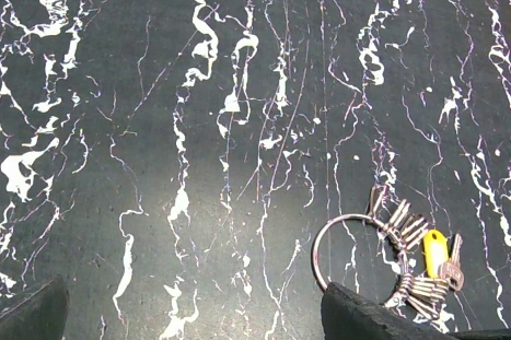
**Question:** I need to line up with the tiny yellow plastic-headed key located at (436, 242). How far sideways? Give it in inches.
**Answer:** Right: 8.1 inches

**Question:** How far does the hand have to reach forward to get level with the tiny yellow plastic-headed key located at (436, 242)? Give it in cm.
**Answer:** 15.2 centimeters

